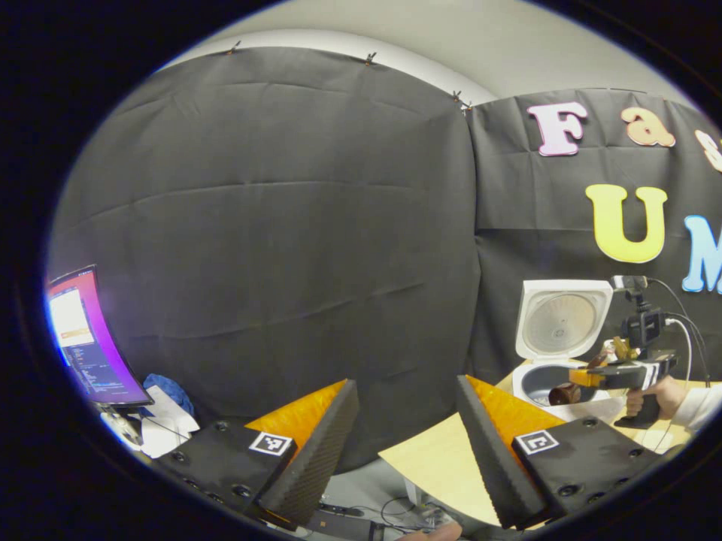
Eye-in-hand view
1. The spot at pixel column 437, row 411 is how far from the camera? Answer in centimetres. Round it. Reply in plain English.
That's 102 centimeters.
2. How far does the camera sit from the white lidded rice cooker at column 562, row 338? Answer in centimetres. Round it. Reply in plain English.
47 centimeters or so.
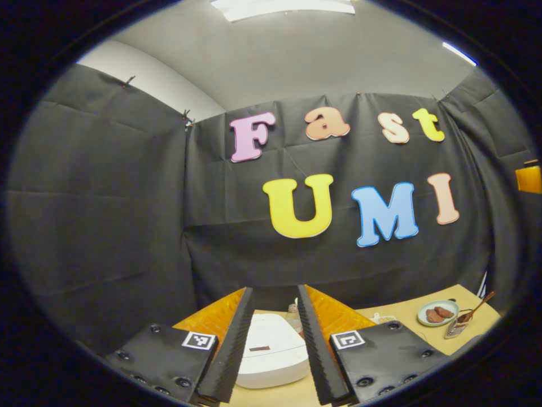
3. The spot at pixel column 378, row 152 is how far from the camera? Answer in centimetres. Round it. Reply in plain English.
That's 82 centimeters.
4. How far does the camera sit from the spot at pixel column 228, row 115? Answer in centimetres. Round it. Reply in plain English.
115 centimeters or so.
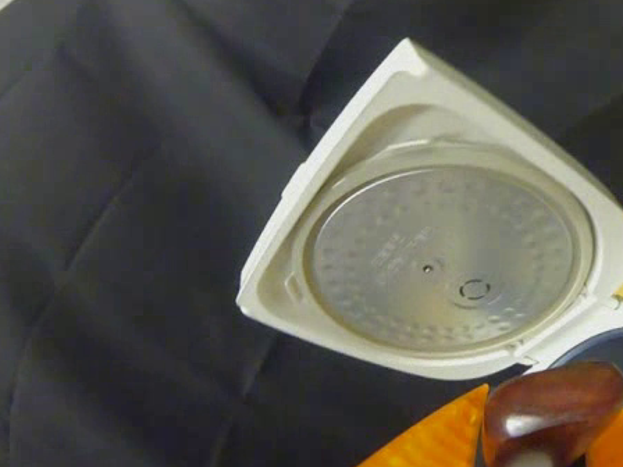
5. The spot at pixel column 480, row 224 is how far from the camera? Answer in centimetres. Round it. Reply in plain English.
That's 25 centimeters.
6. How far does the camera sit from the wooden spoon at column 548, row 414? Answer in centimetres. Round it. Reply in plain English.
8 centimeters or so.
